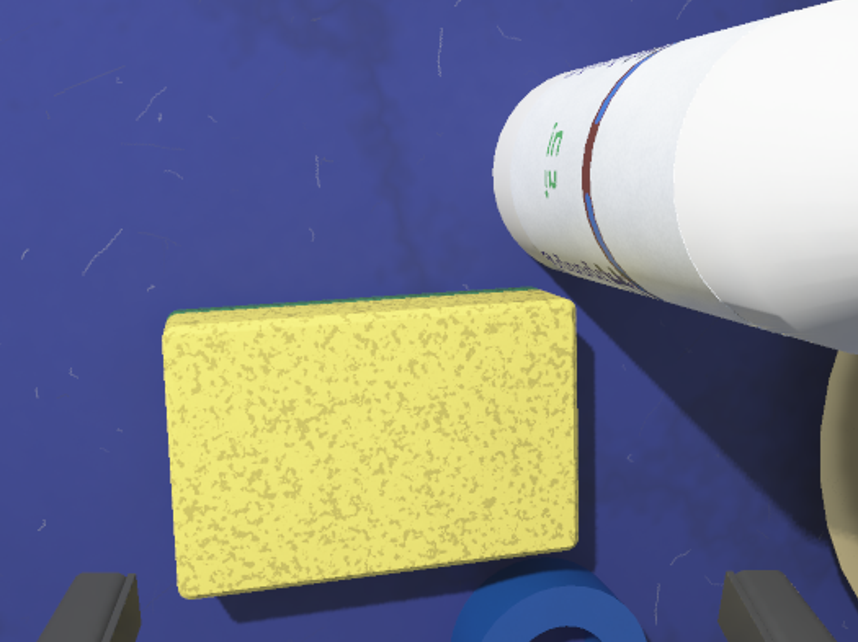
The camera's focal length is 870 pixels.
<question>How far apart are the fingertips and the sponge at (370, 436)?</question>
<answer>8.1 cm</answer>
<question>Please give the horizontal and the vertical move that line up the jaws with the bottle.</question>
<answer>right: 5.6 cm, up: 7.0 cm</answer>
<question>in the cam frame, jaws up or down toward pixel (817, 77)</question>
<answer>up</answer>
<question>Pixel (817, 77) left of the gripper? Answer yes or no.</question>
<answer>no</answer>
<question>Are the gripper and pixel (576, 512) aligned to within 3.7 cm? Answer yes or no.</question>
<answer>no</answer>
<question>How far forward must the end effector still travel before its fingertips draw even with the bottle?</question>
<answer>0.8 cm</answer>
